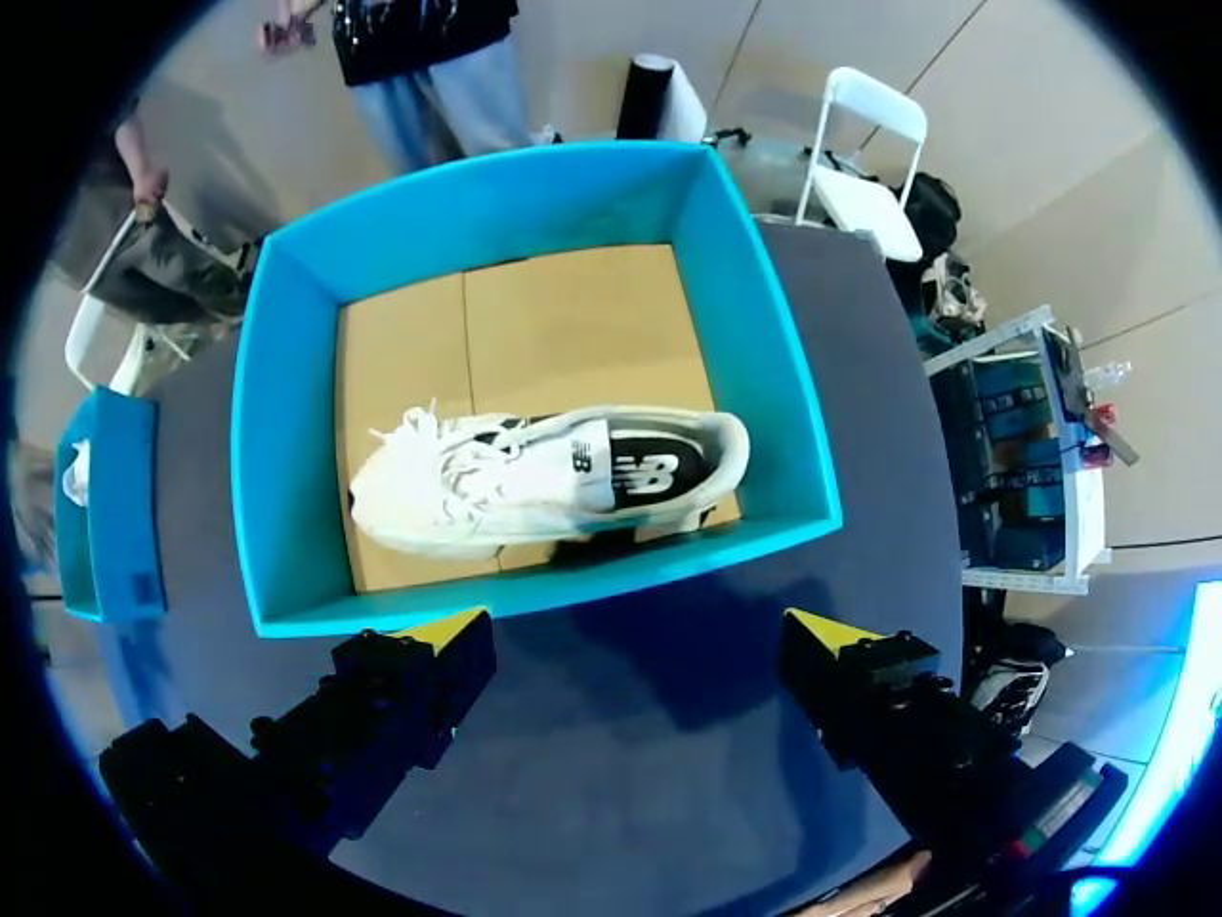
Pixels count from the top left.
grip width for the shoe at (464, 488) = 77 mm.
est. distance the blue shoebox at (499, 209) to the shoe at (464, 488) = 227 mm.
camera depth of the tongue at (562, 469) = 227 mm.
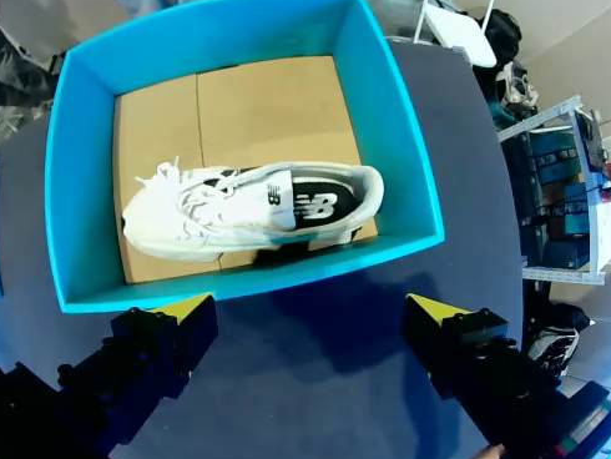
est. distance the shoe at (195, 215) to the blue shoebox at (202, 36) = 223 mm.
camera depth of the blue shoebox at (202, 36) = 261 mm.
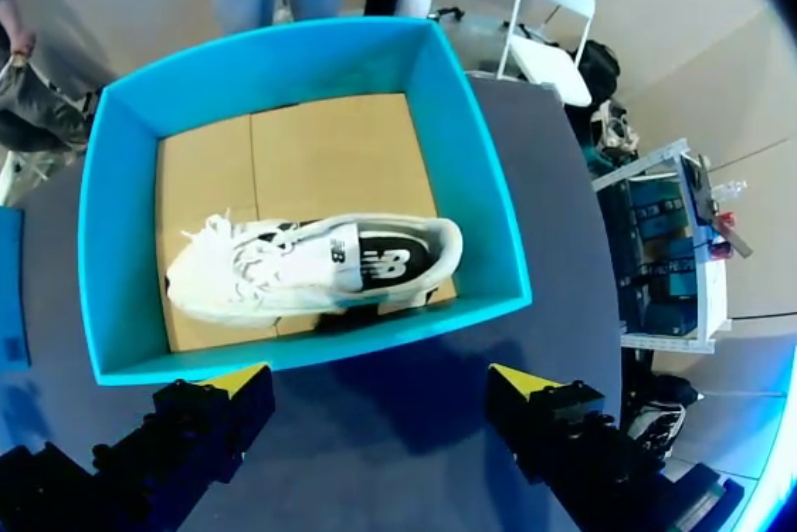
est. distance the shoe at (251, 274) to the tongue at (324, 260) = 65 mm.
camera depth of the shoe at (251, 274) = 233 mm.
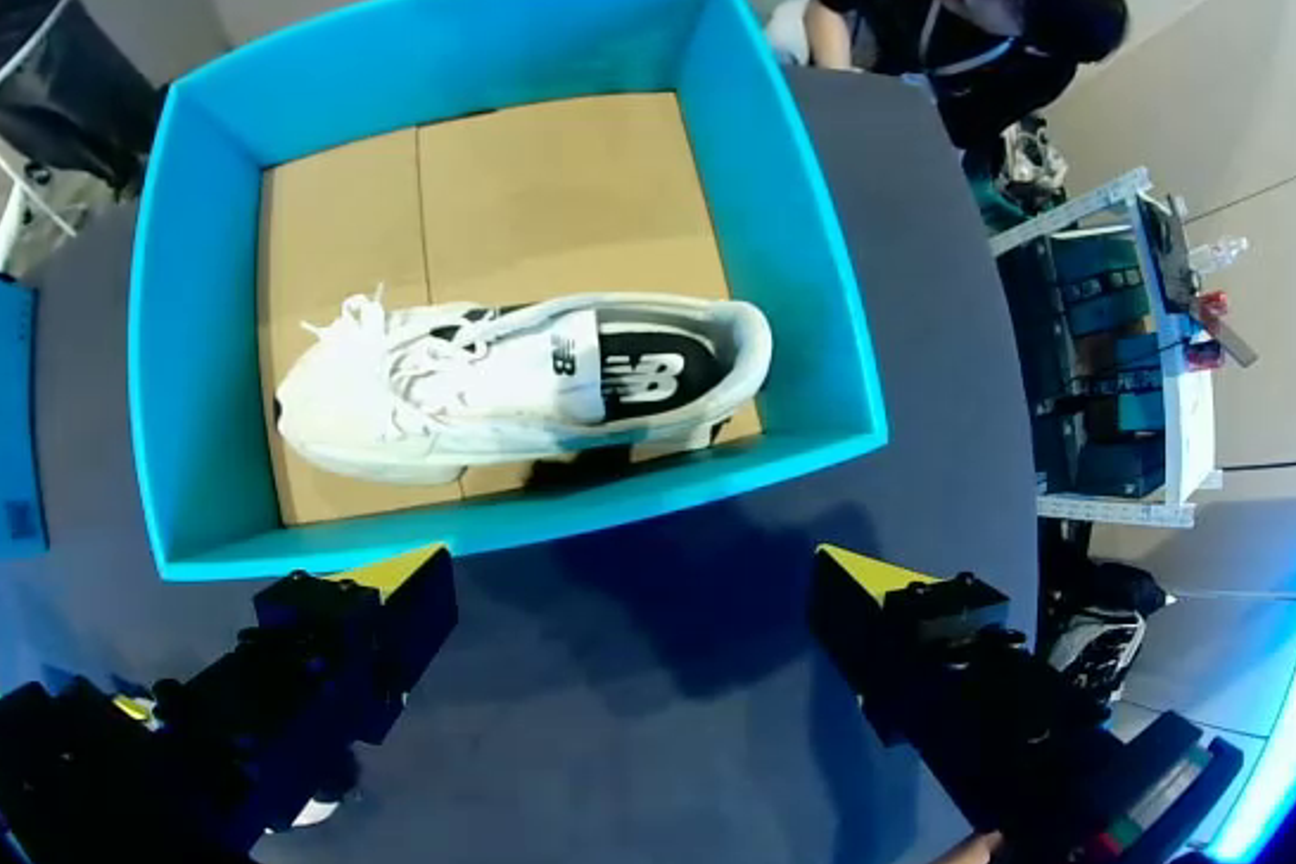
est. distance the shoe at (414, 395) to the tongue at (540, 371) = 68 mm.
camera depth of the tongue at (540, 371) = 228 mm.
